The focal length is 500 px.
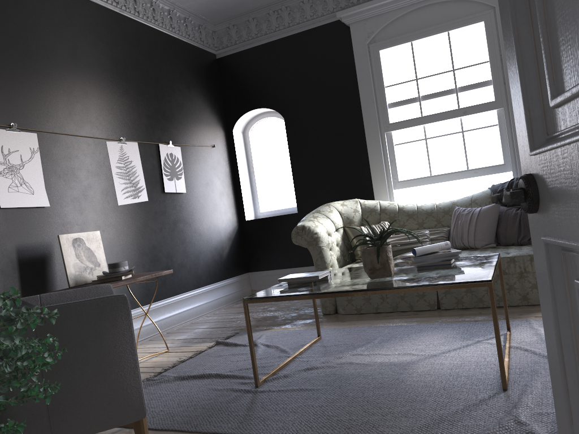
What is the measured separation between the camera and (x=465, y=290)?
4.44m

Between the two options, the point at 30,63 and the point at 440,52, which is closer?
the point at 30,63

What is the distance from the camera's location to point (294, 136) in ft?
22.4

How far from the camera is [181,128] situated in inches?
247

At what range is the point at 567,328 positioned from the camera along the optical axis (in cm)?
94

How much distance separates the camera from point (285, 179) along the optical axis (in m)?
7.32

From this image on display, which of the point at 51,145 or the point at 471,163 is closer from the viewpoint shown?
the point at 51,145

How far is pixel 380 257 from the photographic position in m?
3.07

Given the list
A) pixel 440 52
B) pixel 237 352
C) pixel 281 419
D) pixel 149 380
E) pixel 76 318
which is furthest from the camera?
pixel 440 52

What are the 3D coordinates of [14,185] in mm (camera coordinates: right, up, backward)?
(-2247, 339, -4104)

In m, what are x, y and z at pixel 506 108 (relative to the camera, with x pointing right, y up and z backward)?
(2.44, 1.33, -5.62)

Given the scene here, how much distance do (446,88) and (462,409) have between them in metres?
4.45

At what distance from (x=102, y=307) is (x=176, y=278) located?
3784 millimetres

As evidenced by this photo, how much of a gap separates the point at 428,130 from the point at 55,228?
4264mm

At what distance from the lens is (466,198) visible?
5441 millimetres

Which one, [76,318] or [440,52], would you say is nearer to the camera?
[76,318]

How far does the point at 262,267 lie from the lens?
7.20 meters

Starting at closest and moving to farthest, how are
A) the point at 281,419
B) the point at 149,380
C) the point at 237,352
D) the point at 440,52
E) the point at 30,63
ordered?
the point at 281,419 < the point at 149,380 < the point at 237,352 < the point at 30,63 < the point at 440,52

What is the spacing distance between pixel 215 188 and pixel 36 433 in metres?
5.01

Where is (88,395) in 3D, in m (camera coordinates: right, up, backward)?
(-0.81, -0.68, -2.03)

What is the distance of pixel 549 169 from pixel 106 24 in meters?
5.43

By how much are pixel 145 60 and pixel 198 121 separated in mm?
1096

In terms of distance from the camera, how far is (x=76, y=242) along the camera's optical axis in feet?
13.9
